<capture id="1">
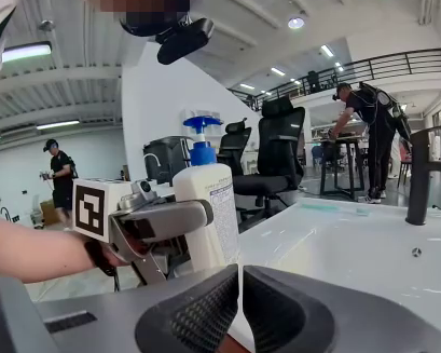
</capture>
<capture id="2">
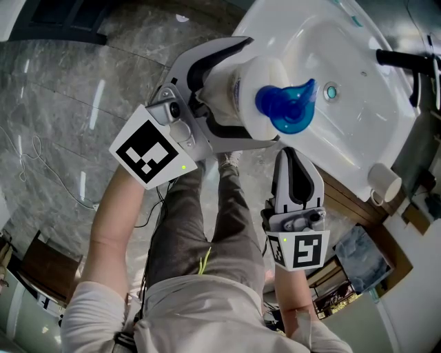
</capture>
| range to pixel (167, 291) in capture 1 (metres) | 0.07 |
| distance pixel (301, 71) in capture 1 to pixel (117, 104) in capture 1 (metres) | 7.00 |
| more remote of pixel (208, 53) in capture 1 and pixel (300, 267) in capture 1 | pixel (208, 53) in capture 1 |
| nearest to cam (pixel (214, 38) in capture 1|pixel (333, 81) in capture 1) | pixel (333, 81) in capture 1 |
